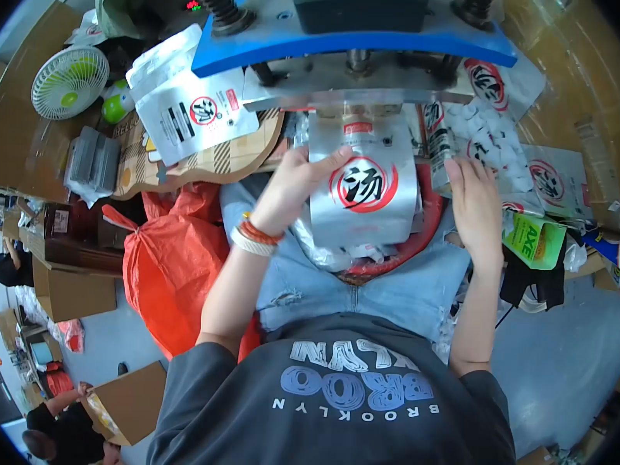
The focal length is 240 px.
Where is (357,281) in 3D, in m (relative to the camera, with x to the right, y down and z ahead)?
(0.110, 0.113, 0.540)

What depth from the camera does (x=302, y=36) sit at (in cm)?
11.0

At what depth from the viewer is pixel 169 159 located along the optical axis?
36.6cm

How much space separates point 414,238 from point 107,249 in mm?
1784

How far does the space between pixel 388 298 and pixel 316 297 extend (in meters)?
0.146

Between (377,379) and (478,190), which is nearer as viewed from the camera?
(478,190)

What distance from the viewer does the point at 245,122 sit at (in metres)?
0.352

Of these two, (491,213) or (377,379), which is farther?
(377,379)

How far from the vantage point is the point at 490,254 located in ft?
0.679

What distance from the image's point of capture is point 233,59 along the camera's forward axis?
120 millimetres

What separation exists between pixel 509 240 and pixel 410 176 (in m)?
0.292

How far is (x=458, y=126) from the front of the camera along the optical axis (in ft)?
0.920

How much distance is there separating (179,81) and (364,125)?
0.321 m

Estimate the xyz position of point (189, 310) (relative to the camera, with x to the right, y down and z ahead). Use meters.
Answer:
(-0.238, 0.156, 0.412)

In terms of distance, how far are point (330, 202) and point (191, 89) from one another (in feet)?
1.023

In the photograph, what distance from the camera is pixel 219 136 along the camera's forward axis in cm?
36.5

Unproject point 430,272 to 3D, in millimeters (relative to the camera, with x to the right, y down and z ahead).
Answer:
(248, 83, 441)

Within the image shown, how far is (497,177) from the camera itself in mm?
276

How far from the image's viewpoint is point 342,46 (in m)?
0.111

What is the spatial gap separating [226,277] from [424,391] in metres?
0.283
